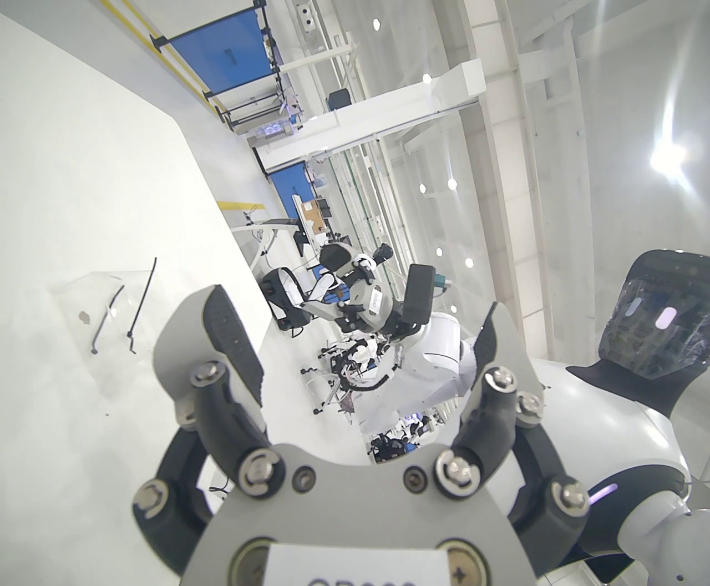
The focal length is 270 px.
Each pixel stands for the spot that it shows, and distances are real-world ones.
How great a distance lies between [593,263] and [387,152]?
14.698ft

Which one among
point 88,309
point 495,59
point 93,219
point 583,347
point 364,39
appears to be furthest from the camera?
point 364,39

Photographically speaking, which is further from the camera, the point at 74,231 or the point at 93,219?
the point at 93,219

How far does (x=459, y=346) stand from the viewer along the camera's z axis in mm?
436

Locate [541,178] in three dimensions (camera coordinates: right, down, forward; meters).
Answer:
(2.417, -1.532, 3.471)

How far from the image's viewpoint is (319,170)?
615.1 cm

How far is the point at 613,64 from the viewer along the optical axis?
1993mm

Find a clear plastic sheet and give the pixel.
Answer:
(78, 294)

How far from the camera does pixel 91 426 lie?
213mm

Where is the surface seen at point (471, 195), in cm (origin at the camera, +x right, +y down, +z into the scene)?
(191.1, -170.7, 459.7)

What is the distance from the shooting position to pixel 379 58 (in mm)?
4794

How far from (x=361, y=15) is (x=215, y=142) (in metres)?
3.755

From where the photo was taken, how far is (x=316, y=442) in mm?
2710

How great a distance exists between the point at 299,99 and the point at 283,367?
5.159 metres

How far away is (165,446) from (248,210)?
3.912 m

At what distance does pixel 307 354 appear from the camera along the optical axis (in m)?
3.658

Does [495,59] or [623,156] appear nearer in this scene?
[623,156]

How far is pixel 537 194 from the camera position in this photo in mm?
3652
